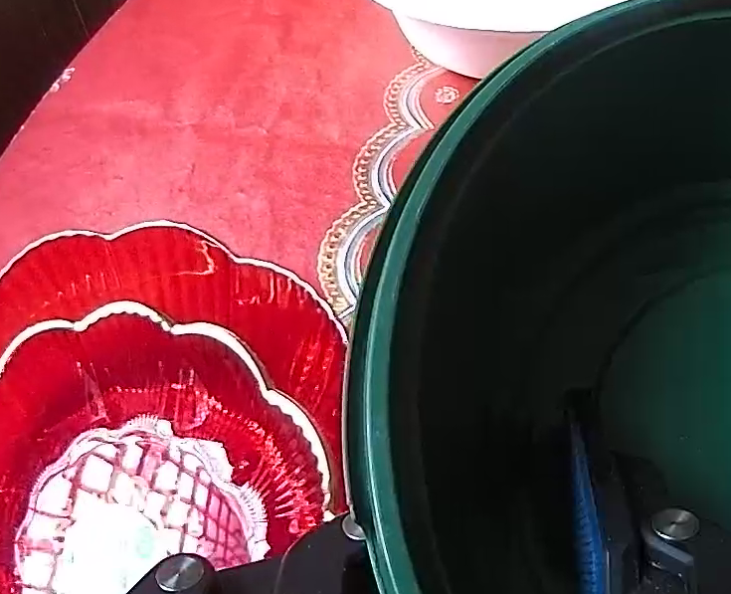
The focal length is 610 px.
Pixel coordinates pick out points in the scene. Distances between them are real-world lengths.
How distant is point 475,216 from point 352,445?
0.041m

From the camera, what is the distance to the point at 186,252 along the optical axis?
0.634 feet

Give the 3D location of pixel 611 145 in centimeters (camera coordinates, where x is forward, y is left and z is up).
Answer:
(11.6, -5.0, 3.1)

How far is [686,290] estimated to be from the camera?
0.127 meters

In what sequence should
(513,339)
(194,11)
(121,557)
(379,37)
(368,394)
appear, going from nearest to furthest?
(368,394) → (513,339) → (121,557) → (379,37) → (194,11)

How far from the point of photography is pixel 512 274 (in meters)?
0.113

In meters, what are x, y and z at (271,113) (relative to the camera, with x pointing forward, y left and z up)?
(0.279, 0.047, 0.084)

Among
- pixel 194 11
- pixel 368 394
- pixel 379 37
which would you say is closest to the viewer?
pixel 368 394

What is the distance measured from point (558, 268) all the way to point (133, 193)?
20.9 cm

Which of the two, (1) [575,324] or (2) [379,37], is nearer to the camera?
(1) [575,324]

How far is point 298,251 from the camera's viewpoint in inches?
9.31

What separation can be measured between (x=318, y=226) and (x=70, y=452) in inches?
5.10

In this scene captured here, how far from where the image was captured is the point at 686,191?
0.130 meters

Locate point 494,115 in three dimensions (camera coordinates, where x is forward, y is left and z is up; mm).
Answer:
(93, -20, 29)

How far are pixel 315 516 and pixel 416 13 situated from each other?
0.185 m

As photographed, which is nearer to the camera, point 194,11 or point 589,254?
point 589,254

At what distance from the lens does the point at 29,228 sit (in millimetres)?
265

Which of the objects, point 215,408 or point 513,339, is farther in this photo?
point 215,408

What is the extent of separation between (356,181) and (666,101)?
0.153m

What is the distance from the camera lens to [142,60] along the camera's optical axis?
1.049ft

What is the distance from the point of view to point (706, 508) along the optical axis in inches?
4.29

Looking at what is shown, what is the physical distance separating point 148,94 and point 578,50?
0.263 m

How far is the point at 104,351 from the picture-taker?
0.199 metres
